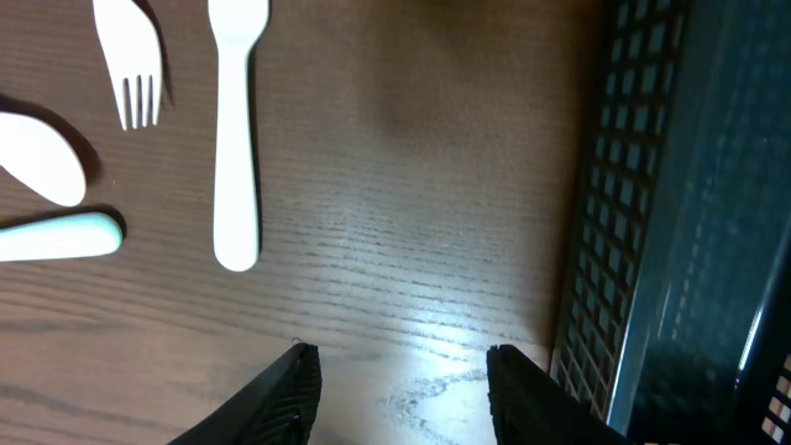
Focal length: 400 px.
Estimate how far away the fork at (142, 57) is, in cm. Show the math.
Actual size: about 2.7 cm
Endpoints: (107, 67), (164, 52)
Size in pixels = sqrt((164 - 107)^2 + (67 - 52)^2) = 59 px
Depth = focal length * actual size / size in pixels = 400 * 2.7 / 59 = 18.3 cm
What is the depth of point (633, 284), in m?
0.118
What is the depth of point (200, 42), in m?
0.178
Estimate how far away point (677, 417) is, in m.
0.221
